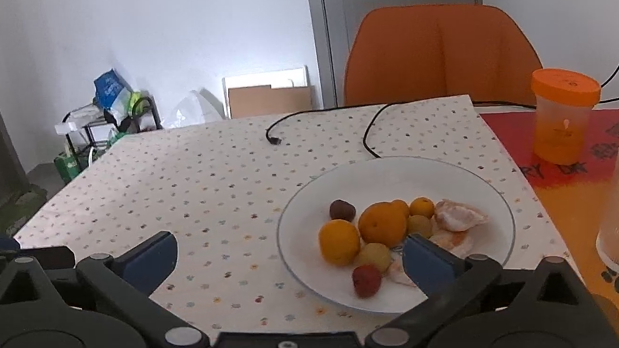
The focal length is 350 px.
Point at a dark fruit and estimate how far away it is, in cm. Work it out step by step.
Location: (365, 279)
Opposite edges: (353, 284), (381, 277)
Size in pixels = sqrt((381 - 353)**2 + (284 - 277)**2) = 29 px
True size ~ 2.2 cm
Distance from the camera = focal length * true size / size in pixels = 350 * 2.2 / 29 = 26.6 cm
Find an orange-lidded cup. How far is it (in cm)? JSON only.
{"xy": [567, 95], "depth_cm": 31.6}
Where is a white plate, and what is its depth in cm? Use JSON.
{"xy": [389, 178], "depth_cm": 36.5}
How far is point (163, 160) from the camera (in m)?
0.566
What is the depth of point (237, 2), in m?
1.702
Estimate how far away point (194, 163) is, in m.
0.525
